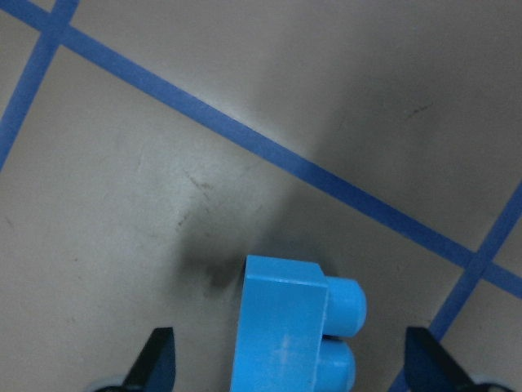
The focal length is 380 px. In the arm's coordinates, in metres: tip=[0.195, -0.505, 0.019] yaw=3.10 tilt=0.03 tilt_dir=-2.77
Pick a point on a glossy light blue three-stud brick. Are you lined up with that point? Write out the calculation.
Glossy light blue three-stud brick: pixel (296, 308)
Spot straight below the gripper: (290, 325)
Offset right in the picture: about 0.003 m
Offset up in the picture: about 0.008 m
Picture right, in the arm's axes = (cos(yaw), sin(yaw)) = (cos(3.10), sin(3.10)) = (-0.999, 0.042)
Picture up, in the arm's axes = (-sin(yaw), cos(yaw)) = (-0.042, -0.999)
Move = offset right * picture right + offset up * picture up = 0.003 * (-0.999, 0.042) + 0.008 * (-0.042, -0.999) = (-0.003, -0.008) m
Goal = tip + move = (0.195, -0.505) + (-0.003, -0.008) = (0.192, -0.513) m
Length of the move = sqrt((-0.003)^2 + (-0.008)^2) = 0.009 m
Lined up (within 0.02 m)? 0.009 < 0.02, so yes
